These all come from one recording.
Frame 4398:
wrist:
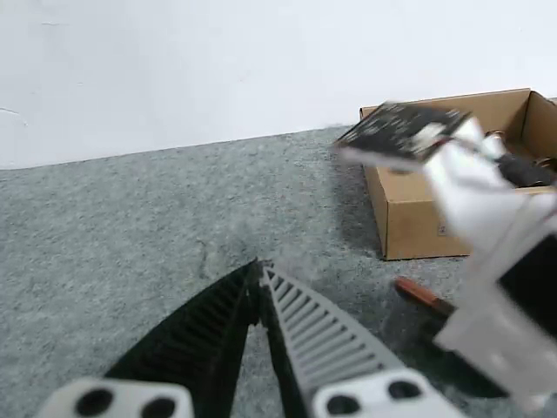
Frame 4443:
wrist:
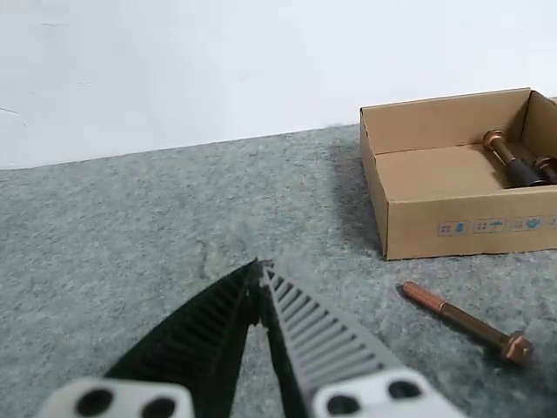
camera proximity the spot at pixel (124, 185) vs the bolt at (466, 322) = The bolt at (466, 322).
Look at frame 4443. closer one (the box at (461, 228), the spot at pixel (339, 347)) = The spot at pixel (339, 347).
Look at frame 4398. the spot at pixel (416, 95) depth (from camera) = 44.2 cm.
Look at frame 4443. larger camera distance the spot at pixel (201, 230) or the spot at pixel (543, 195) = The spot at pixel (201, 230).
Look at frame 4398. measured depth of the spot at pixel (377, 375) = 7.8 cm.
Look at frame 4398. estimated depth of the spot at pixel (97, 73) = 43.5 cm.
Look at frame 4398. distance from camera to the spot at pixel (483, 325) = 13.8 cm.
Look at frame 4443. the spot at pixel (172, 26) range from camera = 40.5 cm.
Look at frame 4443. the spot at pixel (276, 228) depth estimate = 33.0 cm.
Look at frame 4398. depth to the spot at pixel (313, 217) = 33.3 cm.
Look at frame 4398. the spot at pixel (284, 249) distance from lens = 30.8 cm.
